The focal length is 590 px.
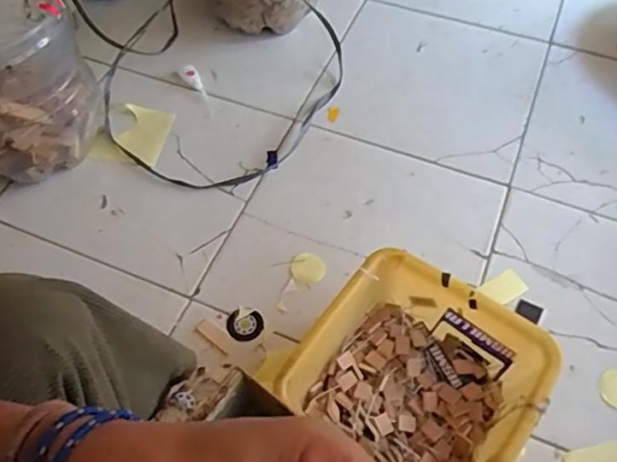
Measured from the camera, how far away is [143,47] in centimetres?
118.6

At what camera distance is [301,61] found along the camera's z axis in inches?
45.36

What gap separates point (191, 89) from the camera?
1.128m

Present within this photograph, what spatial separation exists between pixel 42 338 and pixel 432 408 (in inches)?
22.27

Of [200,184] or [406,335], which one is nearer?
[406,335]

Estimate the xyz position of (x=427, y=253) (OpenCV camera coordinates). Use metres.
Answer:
(0.188, 0.035, 0.937)

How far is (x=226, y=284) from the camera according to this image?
2.975ft

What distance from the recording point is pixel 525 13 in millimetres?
1225

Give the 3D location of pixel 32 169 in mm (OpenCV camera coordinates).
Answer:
(-448, -100, 950)

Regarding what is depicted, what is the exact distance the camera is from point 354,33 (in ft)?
3.966

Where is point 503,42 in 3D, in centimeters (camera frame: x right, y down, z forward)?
(39.0, -37.8, 118.3)

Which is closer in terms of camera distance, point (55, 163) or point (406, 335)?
point (406, 335)

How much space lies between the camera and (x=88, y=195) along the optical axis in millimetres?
995

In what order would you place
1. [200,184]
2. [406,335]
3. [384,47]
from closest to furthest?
[406,335], [200,184], [384,47]

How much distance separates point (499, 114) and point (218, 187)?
0.526 meters

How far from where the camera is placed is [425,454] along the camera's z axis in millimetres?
738

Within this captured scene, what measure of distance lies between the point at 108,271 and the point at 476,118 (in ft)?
2.263

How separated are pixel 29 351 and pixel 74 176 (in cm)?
74.2

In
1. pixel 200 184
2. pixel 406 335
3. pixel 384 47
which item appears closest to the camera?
pixel 406 335

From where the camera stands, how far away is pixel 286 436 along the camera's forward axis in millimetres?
192

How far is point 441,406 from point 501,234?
1.039 ft

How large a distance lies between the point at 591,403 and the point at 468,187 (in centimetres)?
37.4

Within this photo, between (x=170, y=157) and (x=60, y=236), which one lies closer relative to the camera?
(x=60, y=236)
